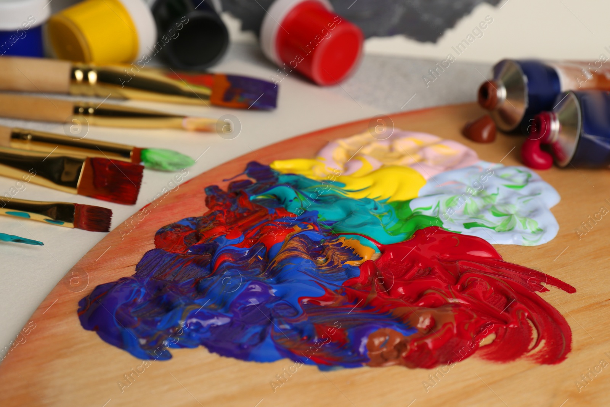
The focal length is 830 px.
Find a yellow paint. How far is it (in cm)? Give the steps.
Location: (361, 179)
Edge pixels: (270, 166), (420, 188)
Size in the image = sqrt((420 - 270)^2 + (188 - 166)^2) = 152 px
True size: about 5.8 cm
Distance from the camera = focal length * true size / size in the image = 830 * 5.8 / 152 = 31.7 cm
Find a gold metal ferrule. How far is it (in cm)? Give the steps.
Location: (134, 85)
Edge pixels: (72, 76), (210, 94)
Size in the image = sqrt((210 - 72)^2 + (94 - 76)^2) = 139 px
True size: about 6.0 cm
Distance from the camera = focal length * true size / size in the image = 830 * 6.0 / 139 = 35.8 cm
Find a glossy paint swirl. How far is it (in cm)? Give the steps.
Location: (324, 283)
Edge pixels: (97, 287), (573, 291)
Size in the image = sqrt((573 - 97)^2 + (291 - 287)^2) = 476 px
True size: about 15.2 cm
Distance from the camera = focal length * true size / size in the image = 830 * 15.2 / 476 = 26.5 cm
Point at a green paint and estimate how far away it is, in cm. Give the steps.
Location: (347, 210)
Edge pixels: (251, 198), (441, 225)
Size in the image = sqrt((441 - 251)^2 + (225 - 198)^2) = 192 px
True size: about 7.0 cm
Distance from the camera = focal length * true size / size in the image = 830 * 7.0 / 192 = 30.3 cm
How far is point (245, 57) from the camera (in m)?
0.432
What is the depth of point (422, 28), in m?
0.438
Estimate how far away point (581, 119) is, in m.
0.320
